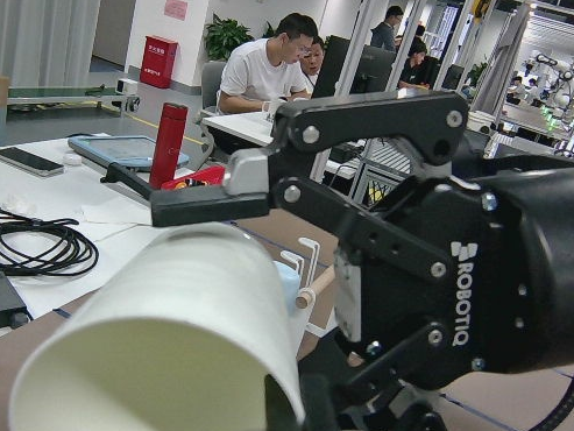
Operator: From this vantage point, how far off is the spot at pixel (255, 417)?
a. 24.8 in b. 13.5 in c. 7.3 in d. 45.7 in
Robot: c
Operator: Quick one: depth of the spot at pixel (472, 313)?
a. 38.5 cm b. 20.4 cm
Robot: b
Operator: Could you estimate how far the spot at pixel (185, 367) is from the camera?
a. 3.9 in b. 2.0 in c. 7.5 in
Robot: c
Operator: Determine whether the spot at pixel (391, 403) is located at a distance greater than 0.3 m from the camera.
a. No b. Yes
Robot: a
